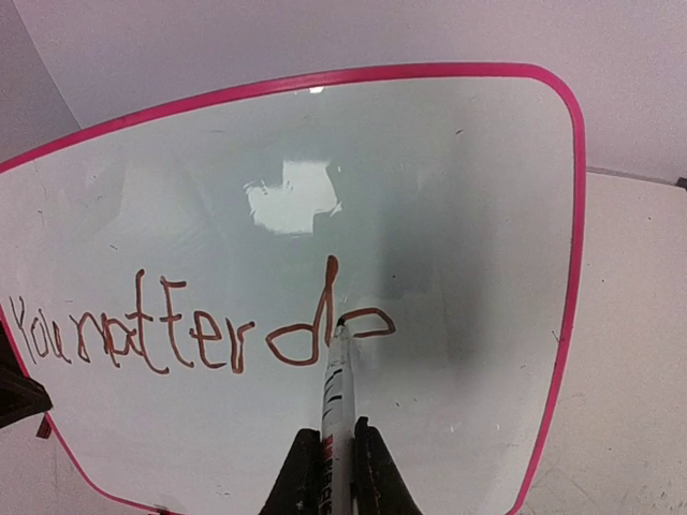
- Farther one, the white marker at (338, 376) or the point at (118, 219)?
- The point at (118, 219)
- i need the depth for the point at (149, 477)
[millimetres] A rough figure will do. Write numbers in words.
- Two hundred fourteen millimetres
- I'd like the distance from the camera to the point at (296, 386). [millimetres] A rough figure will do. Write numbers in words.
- One hundred seventy-one millimetres
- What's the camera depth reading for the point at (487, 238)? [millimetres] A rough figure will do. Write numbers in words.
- One hundred forty-one millimetres
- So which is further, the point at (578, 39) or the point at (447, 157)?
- The point at (578, 39)
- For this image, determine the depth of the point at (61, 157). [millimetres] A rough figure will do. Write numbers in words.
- One hundred forty-six millimetres
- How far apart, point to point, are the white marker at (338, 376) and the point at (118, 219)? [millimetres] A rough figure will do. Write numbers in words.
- One hundred twenty-three millimetres
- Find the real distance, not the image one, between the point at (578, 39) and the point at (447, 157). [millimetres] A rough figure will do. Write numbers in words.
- Three hundred eighty millimetres
